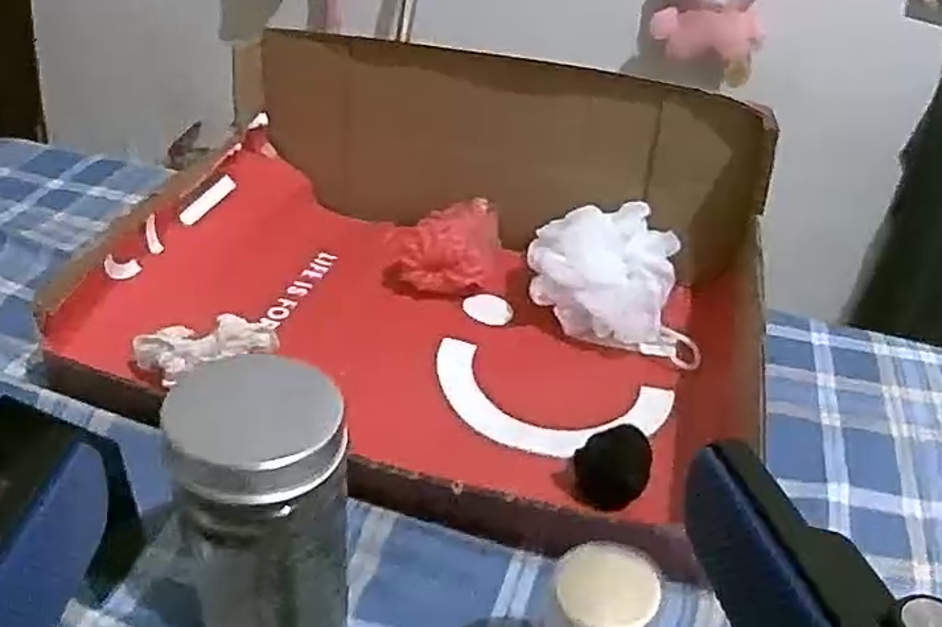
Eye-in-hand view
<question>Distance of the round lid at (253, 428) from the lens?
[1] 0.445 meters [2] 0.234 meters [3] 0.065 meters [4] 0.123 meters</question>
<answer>2</answer>
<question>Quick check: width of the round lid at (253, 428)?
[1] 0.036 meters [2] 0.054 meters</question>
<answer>2</answer>
